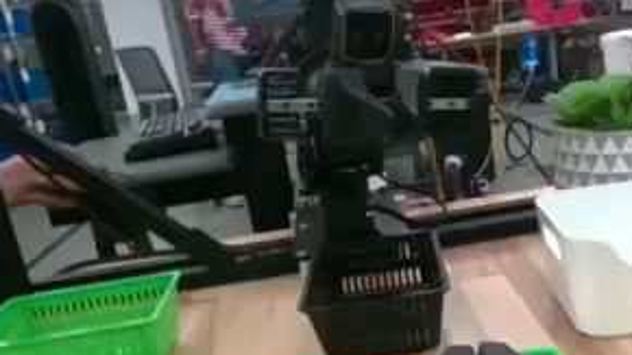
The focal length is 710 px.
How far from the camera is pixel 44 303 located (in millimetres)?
658

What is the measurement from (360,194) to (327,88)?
4.20 inches

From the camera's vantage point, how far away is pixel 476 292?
0.61 metres

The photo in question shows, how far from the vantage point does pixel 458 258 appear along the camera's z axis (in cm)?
70.2

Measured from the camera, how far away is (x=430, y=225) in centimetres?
77.5

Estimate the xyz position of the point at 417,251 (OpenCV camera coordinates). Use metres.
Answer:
(0.088, 0.064, 0.601)

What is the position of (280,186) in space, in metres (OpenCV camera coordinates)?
(-0.043, 0.013, 0.930)

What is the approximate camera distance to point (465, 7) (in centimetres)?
343.1

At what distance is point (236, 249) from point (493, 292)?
290 mm

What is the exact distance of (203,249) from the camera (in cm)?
76.0

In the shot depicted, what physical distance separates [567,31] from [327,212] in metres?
3.17

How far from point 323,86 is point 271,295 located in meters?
0.23

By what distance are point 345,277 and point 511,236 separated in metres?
0.23

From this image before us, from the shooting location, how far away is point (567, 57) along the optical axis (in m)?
3.43

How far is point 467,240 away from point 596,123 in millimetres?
201

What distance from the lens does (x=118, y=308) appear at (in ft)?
2.16

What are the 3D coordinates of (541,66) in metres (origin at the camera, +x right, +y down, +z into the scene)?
(1.112, -0.545, 3.433)

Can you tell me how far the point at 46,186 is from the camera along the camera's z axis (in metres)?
0.76
